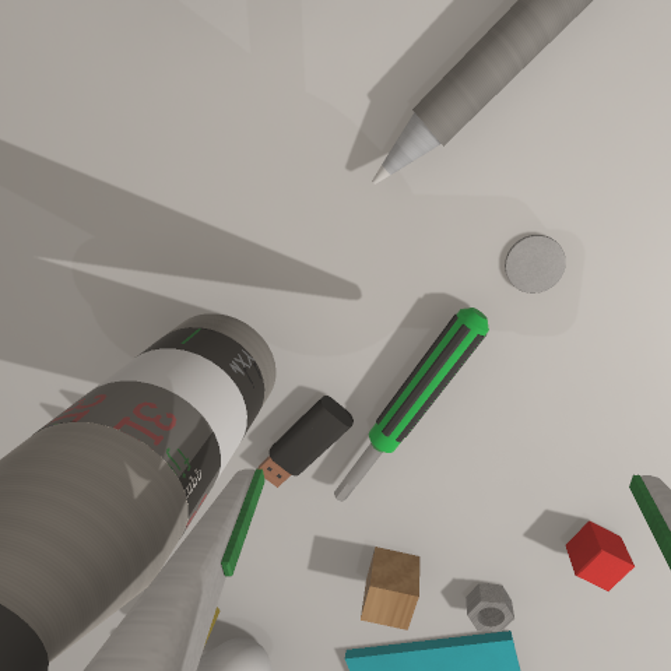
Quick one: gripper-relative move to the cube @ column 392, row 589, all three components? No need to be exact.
2 cm left, then 10 cm down, then 3 cm forward
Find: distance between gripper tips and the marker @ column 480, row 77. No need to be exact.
11 cm
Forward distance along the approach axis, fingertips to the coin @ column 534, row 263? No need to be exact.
7 cm
